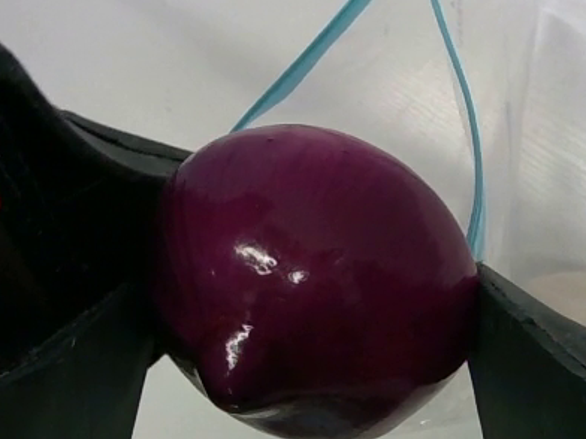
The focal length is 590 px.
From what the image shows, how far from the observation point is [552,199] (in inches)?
11.38

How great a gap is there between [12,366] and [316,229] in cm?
5.4

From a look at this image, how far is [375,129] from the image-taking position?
1.122ft

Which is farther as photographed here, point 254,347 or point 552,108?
point 552,108

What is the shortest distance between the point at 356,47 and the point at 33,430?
306mm

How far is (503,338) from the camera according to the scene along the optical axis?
0.357 feet

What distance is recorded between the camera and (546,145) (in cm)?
29.2

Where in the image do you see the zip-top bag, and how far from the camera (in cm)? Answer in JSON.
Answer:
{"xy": [495, 66], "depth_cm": 30.7}

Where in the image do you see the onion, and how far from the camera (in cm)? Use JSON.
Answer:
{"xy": [313, 268], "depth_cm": 10.9}

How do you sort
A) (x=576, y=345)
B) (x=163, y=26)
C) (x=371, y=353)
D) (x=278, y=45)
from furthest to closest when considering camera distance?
(x=163, y=26) → (x=278, y=45) → (x=371, y=353) → (x=576, y=345)

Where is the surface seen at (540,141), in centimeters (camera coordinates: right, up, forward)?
(12.6, 4.0, 29.3)

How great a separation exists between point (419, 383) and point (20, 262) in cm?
8.0

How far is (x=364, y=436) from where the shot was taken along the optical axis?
0.424ft

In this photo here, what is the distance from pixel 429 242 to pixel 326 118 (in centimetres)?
24.9

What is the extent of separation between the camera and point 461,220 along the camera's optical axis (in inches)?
12.35

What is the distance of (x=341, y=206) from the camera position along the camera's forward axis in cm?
11.4

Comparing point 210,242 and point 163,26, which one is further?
point 163,26

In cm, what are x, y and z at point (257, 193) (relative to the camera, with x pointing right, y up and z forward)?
(-0.7, 0.5, 11.6)

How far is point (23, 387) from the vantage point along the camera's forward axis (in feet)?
0.273
